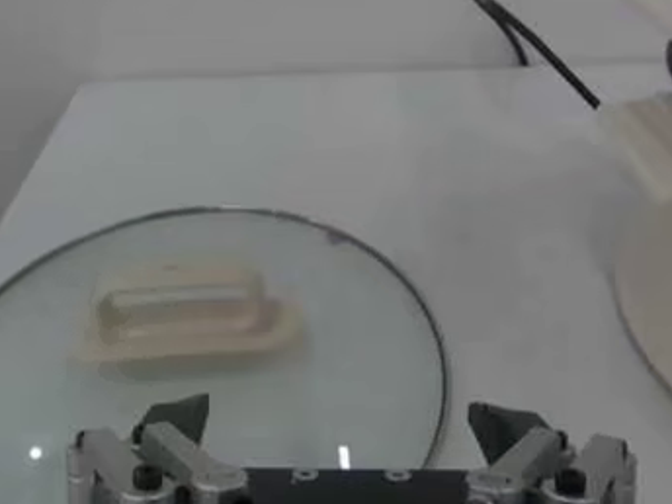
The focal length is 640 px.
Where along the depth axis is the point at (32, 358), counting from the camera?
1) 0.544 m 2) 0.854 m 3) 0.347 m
3) 0.347 m
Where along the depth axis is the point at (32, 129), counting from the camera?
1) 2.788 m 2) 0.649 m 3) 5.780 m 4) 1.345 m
2) 0.649 m
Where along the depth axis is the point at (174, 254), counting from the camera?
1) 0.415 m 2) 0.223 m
1) 0.415 m
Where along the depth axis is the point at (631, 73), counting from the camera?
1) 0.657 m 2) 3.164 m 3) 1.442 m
1) 0.657 m
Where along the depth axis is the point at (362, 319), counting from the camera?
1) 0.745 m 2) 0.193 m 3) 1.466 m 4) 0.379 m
4) 0.379 m
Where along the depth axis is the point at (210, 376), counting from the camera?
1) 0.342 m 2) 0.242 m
1) 0.342 m
